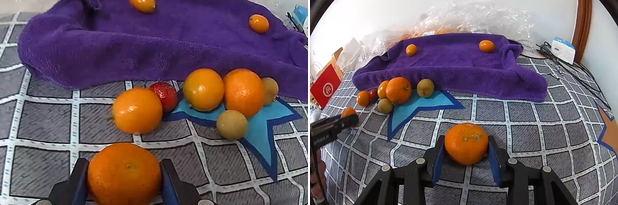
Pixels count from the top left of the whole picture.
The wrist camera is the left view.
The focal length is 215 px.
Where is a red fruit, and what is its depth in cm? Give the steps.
Location: (164, 95)
Edge pixels: (157, 81), (174, 108)
Size in pixels = √((174 − 157)² + (108 − 81)²) = 32 px
Actual size ≈ 2.3 cm
Distance = focal length × actual size / size in pixels = 215 × 2.3 / 32 = 15.5 cm
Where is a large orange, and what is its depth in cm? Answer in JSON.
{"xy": [124, 179], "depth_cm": 9.6}
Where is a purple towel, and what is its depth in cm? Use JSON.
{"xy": [162, 42], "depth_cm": 15.9}
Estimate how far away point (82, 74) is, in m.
0.158
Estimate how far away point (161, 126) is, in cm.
15.3
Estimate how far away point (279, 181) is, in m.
0.128
